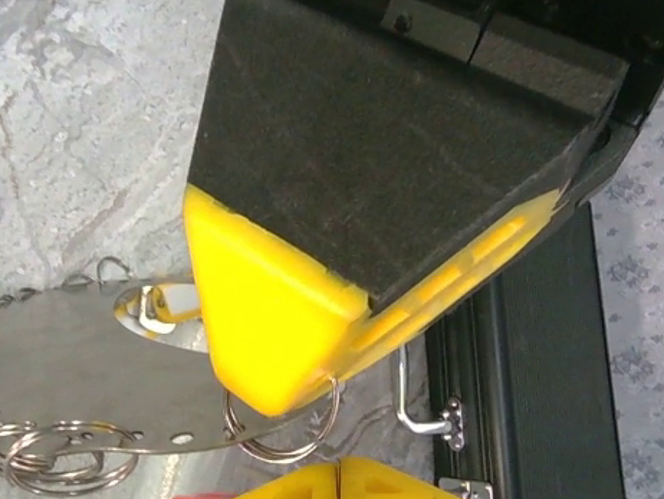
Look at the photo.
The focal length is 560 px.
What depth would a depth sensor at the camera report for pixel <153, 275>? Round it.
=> Approximately 27 centimeters.
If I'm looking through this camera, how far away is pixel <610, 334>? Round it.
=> Approximately 67 centimeters.
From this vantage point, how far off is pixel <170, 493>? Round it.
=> Approximately 26 centimeters.
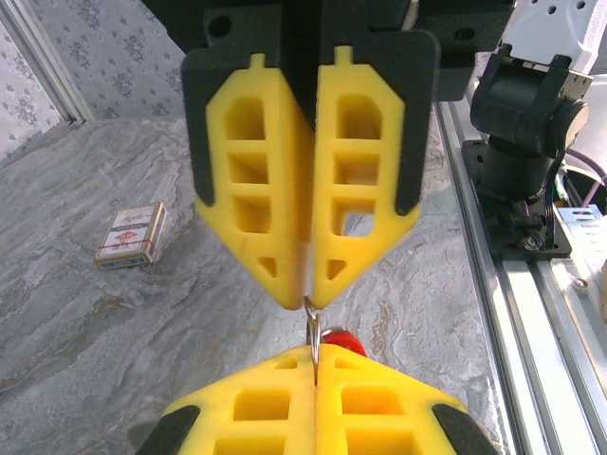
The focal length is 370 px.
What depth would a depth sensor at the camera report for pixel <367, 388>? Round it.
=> Approximately 7 centimeters.
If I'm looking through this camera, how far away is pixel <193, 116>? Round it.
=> Approximately 9 centimeters.
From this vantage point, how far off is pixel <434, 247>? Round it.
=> Approximately 37 centimeters.
